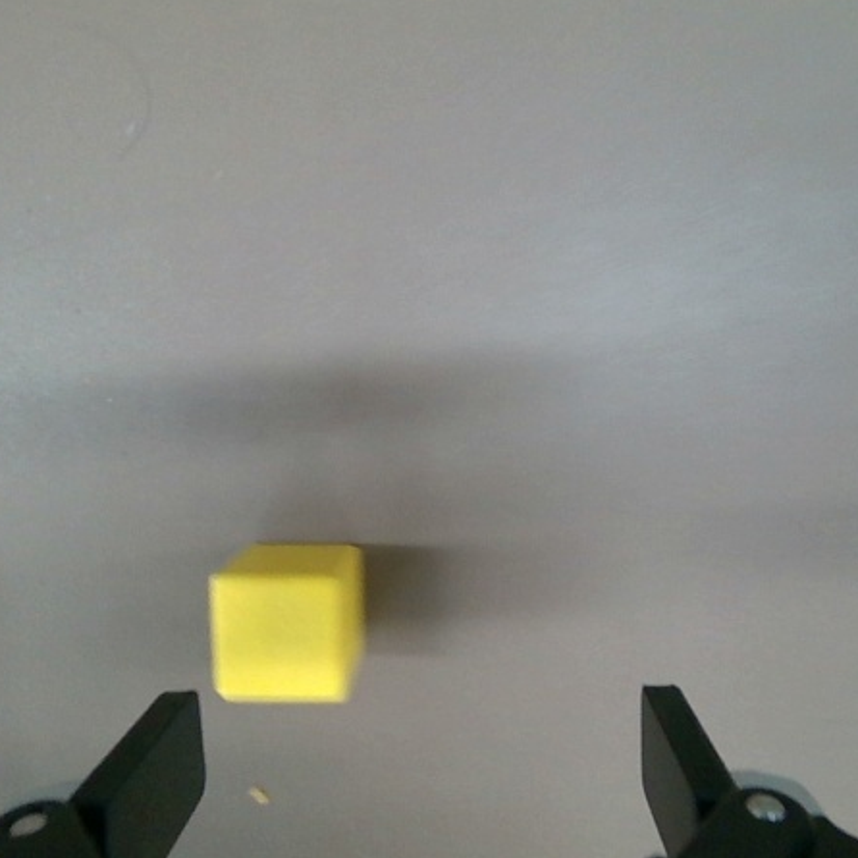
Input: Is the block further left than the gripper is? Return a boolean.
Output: true
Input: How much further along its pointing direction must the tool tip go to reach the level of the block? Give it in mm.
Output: around 107 mm
